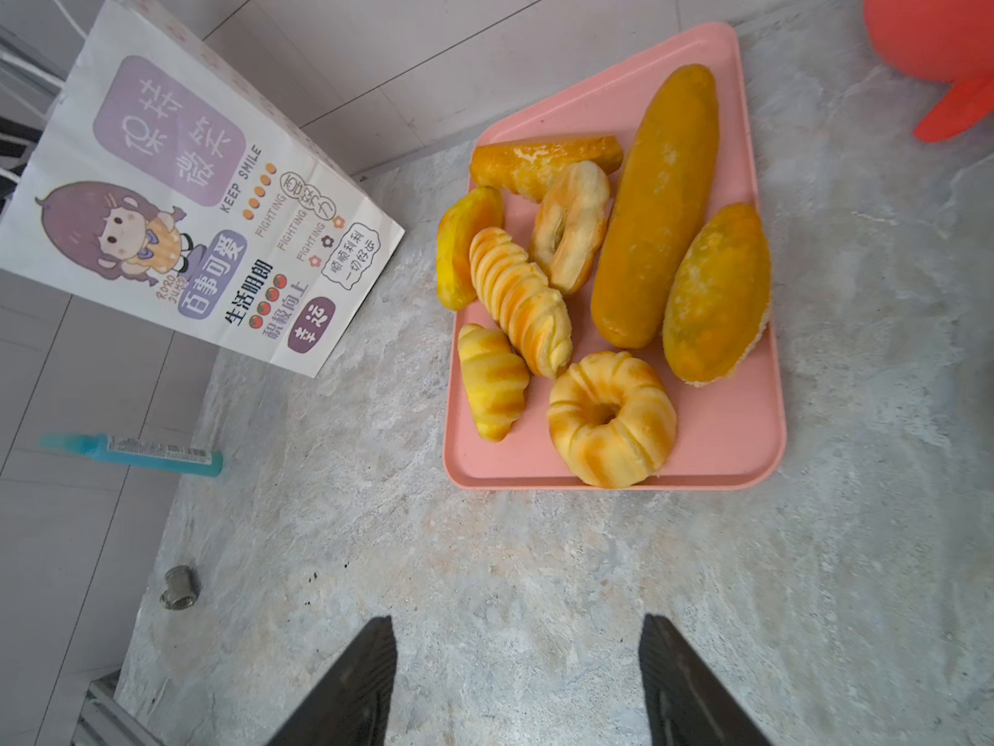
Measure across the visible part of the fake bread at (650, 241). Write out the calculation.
True span ≈ 20.4 cm
Opposite edges: (622, 347), (698, 65)
Apparent span = √((698 − 622)² + (347 − 65)²) = 292 px
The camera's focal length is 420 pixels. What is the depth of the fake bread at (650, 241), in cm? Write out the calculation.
Distance from the camera = focal length × true span / apparent span = 420 × 20.4 / 292 = 29.3 cm
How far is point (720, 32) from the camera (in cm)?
36.0
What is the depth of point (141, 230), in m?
0.361
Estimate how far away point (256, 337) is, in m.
0.465
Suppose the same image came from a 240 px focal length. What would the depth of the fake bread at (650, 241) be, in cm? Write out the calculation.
Distance from the camera = focal length × true span / apparent span = 240 × 20.4 / 292 = 16.8 cm
